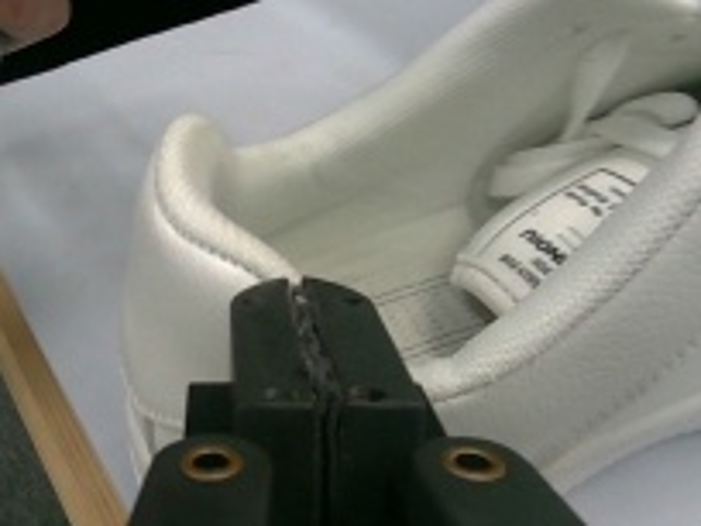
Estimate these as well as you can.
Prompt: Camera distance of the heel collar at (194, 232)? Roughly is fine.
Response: 109 mm

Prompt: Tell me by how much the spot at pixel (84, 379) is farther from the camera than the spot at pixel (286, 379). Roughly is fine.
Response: 126 mm

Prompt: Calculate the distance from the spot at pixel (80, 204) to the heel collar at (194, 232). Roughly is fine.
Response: 175 mm

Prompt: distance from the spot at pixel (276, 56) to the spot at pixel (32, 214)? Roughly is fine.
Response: 138 mm

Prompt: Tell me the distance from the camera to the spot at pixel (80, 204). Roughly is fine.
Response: 266 mm

